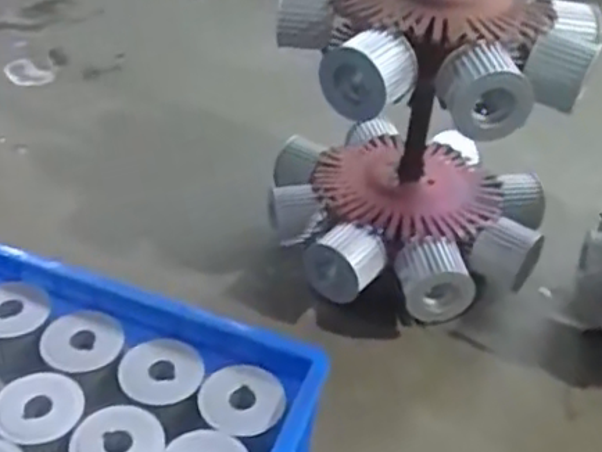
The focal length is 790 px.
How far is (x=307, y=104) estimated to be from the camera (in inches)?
53.47

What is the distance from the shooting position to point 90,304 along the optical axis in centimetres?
77.1

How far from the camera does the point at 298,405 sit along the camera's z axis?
2.262 feet

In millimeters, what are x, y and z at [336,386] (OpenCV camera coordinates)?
(41, 187, 926)

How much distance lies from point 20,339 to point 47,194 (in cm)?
60.0

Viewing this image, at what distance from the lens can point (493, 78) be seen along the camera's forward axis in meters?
0.692

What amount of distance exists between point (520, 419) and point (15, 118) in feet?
3.171

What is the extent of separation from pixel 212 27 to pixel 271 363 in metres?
0.822

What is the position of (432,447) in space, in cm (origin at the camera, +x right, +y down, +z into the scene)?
(14.1, 23.9, 85.8)

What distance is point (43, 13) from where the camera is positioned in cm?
156.4

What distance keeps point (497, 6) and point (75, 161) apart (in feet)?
2.350

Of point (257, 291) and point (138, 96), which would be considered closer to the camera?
point (257, 291)

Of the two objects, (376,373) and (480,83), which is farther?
(376,373)

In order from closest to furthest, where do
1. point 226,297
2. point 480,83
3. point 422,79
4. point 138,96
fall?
point 480,83 → point 422,79 → point 226,297 → point 138,96

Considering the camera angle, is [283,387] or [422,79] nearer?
[283,387]

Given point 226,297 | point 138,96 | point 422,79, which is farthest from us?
point 138,96

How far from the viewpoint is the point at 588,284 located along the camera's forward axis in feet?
3.034

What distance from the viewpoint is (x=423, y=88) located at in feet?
2.819

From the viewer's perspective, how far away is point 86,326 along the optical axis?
2.506 feet

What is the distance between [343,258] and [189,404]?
24.8 cm

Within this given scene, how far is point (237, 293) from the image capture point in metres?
0.994

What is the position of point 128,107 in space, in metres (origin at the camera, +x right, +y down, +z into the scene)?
(-0.281, -0.193, 1.276)

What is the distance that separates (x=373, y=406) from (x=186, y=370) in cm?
26.2
